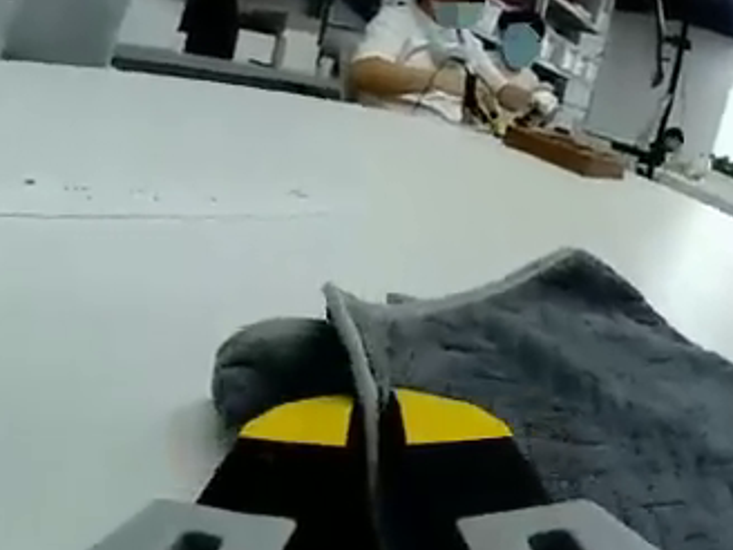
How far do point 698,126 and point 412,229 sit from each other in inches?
228.94

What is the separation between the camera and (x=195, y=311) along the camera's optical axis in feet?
0.615

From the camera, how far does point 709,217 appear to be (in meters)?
1.063

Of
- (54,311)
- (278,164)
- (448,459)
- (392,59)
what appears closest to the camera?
(448,459)

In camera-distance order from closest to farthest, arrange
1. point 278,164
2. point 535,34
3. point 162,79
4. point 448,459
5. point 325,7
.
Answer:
point 448,459
point 278,164
point 162,79
point 535,34
point 325,7

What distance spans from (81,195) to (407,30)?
1.346 metres

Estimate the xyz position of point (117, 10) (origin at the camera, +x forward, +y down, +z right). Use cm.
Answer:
(118.9, -80.9, -81.7)

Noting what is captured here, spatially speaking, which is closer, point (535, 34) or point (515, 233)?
point (515, 233)

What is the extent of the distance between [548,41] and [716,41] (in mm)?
2896

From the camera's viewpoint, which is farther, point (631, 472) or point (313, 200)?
point (313, 200)

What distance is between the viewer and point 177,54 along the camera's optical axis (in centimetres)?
167.3

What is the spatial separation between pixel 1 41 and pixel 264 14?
1485 millimetres

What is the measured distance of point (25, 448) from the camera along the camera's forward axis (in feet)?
0.329

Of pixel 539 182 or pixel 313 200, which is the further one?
pixel 539 182

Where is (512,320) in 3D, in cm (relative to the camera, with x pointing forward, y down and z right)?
(20.7, 2.2, 6.6)

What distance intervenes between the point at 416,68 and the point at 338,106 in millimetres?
466

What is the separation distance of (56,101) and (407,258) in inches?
15.92

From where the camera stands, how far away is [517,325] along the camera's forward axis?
0.668 feet

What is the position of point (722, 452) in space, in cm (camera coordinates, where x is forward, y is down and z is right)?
(14.1, 8.0, 14.0)

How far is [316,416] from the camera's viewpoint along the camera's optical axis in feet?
0.328

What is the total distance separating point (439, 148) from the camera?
0.759 m

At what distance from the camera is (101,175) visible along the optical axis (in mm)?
277

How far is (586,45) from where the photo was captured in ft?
13.241
